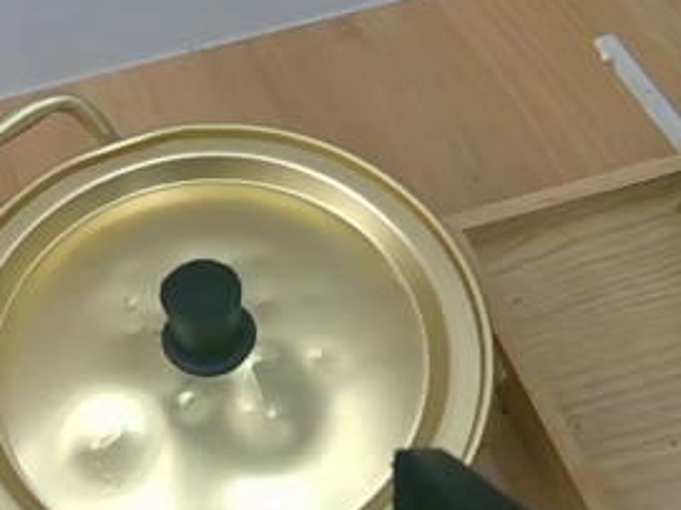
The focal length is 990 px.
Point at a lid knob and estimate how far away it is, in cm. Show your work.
Location: (207, 320)
Edges: (208, 260), (208, 375)
Apparent size = 375 - 260 = 115 px
Physical size: about 3.4 cm
Depth = focal length * physical size / apparent size = 990 * 3.4 / 115 = 29.3 cm
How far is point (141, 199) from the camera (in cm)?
33.6
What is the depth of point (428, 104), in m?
0.450
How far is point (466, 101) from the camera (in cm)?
44.9
